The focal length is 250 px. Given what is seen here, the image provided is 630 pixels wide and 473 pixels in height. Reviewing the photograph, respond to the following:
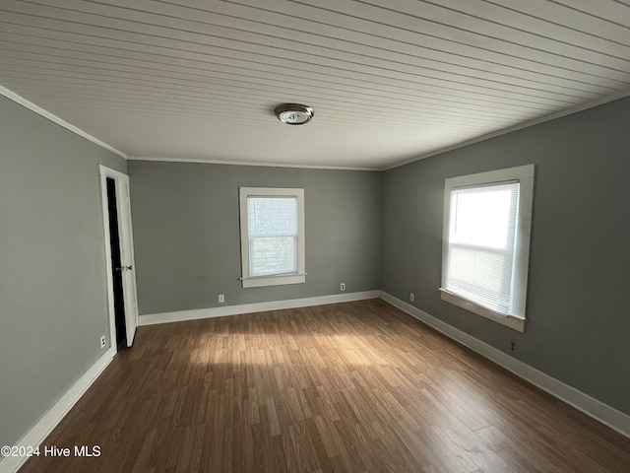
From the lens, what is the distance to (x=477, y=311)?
276 centimetres

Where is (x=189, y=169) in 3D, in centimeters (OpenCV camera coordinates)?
(-178, -94, 360)

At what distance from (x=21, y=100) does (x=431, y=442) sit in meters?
3.48

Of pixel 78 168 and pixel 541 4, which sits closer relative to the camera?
pixel 541 4

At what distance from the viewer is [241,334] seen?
3.28m

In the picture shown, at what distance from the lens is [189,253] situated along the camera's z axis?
12.1ft

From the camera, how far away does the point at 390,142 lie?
2852 mm

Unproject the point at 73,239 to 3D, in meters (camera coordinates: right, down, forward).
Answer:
(-2.02, 0.03, 2.12)

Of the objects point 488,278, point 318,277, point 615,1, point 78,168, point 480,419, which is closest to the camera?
point 615,1

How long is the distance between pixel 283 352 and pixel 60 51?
2845 millimetres

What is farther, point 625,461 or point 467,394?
point 467,394

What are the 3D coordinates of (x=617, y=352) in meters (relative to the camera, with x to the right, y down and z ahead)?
(2.12, 0.81, 1.78)

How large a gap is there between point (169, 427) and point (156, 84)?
2.29 meters

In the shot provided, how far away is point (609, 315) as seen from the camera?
1.81 metres

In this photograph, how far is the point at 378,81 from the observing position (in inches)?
59.3

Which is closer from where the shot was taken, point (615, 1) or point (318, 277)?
point (615, 1)

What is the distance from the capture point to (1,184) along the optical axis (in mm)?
1488

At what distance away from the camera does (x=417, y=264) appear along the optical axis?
12.2 ft

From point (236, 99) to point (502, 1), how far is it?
1.44m

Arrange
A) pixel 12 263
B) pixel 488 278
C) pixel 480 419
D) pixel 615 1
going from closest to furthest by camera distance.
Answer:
pixel 615 1 → pixel 12 263 → pixel 480 419 → pixel 488 278

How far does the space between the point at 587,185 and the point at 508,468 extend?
6.61 feet

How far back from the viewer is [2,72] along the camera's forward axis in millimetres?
1340

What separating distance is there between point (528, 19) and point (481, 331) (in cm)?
273
